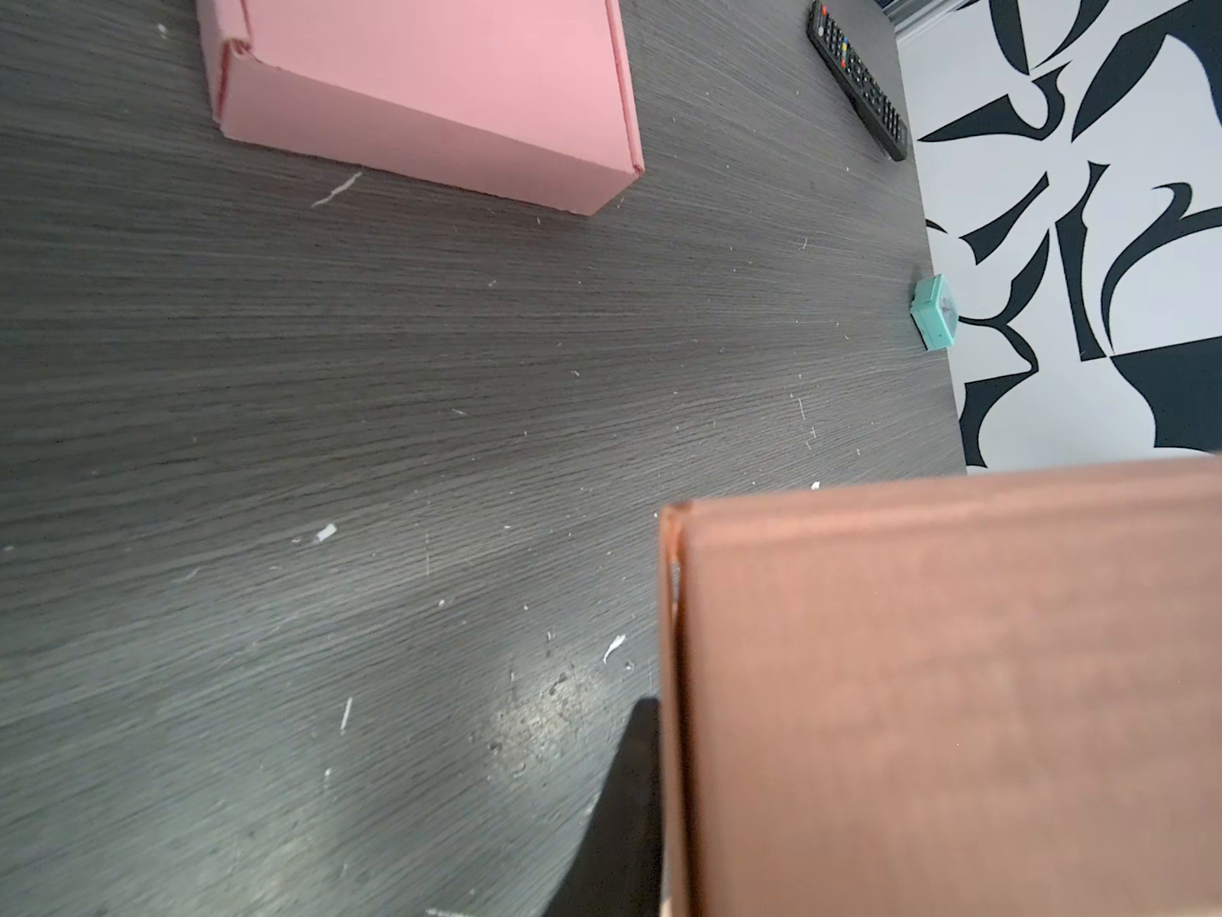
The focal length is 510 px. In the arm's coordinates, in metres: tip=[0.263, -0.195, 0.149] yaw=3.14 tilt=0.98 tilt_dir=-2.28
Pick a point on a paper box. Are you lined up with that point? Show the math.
Paper box: at (1037, 690)
Where the gripper would land if it went straight down: (413, 649)
Error right in the image ~ -0.003 m
Error up in the image ~ 0.016 m (measured parallel to the ground, though from here the point appears below the landing spot)
Image right, in the arm's axes = (cos(yaw), sin(yaw)) = (cos(3.14), sin(3.14)) = (-1.000, 0.002)
Image up, in the arm's axes = (-sin(yaw), cos(yaw)) = (-0.002, -1.000)
Move = error right * image right + error up * image up = -0.003 * (-1.000, 0.002) + 0.016 * (-0.002, -1.000) = (0.003, -0.016) m
Goal = tip + move = (0.263, -0.195) + (0.003, -0.016) = (0.266, -0.211) m
Distance to move = sqrt(0.003**2 + (-0.016)**2) = 0.016 m
Lined up (within 0.02 m)? 0.016 < 0.02, so yes
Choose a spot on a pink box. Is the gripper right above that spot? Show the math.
Pink box: at (434, 87)
Where the gripper would land if it went straight down: (413, 649)
Error right in the image ~ -0.027 m (measured parallel to the ground, though from here the point appears right of the landing spot)
Error up in the image ~ 0.178 m
Image right, in the arm's axes = (cos(yaw), sin(yaw)) = (cos(3.14), sin(3.14)) = (-1.000, 0.002)
Image up, in the arm's axes = (-sin(yaw), cos(yaw)) = (-0.002, -1.000)
Move = error right * image right + error up * image up = -0.027 * (-1.000, 0.002) + 0.178 * (-0.002, -1.000) = (0.027, -0.178) m
Goal = tip + move = (0.263, -0.195) + (0.027, -0.178) = (0.290, -0.373) m
Distance to move = sqrt(0.027**2 + (-0.178)**2) = 0.180 m
Lined up (within 0.02 m)? 0.180 >= 0.02, so no
